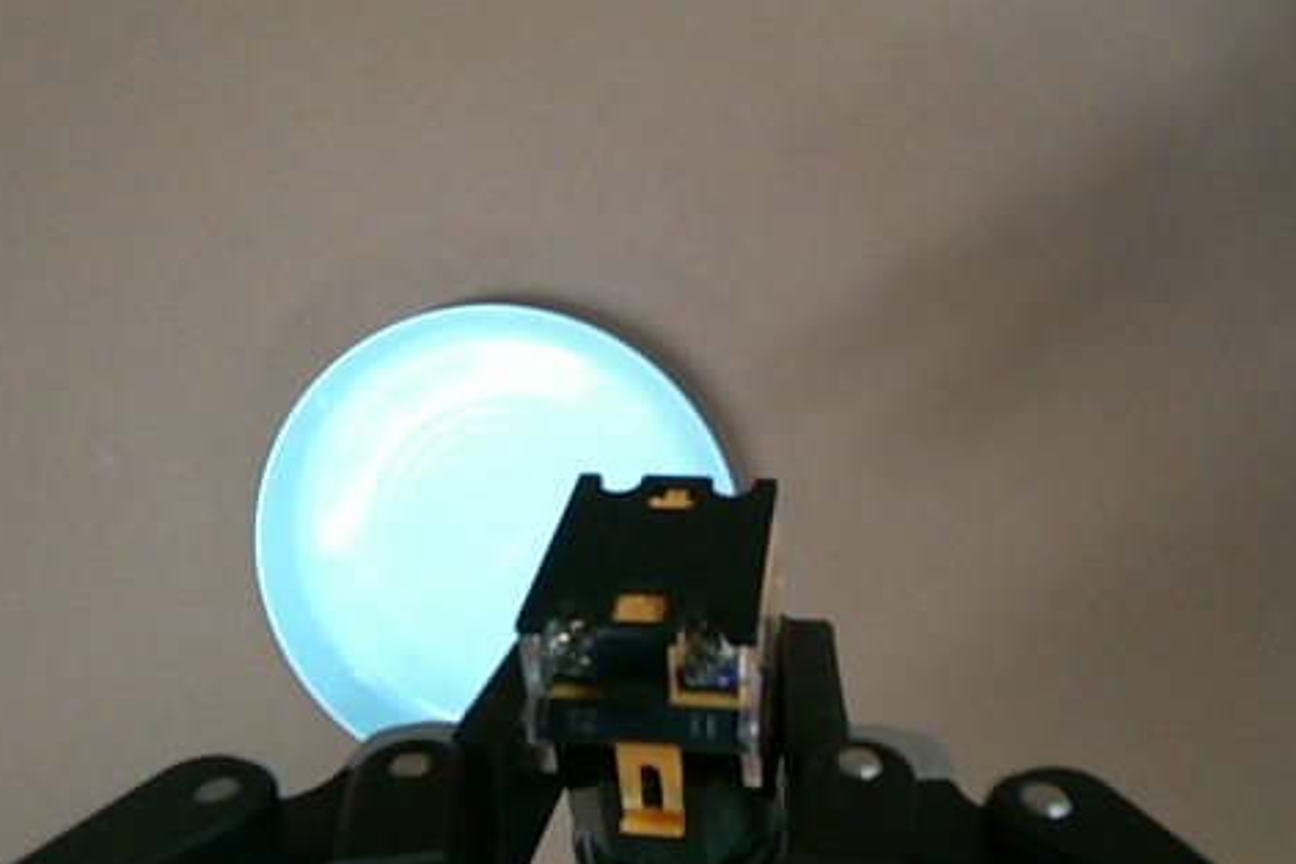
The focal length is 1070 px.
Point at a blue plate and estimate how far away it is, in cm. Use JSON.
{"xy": [427, 466], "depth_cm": 40.5}
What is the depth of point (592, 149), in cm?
40.0
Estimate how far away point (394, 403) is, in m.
0.401
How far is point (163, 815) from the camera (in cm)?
10.6
